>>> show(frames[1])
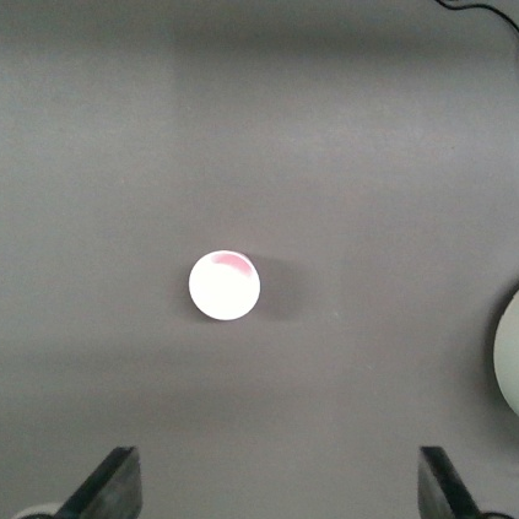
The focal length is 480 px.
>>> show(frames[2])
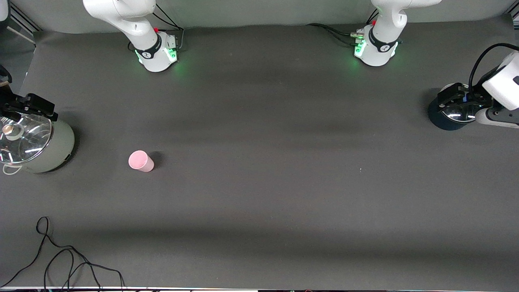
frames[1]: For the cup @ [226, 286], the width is 8 cm.
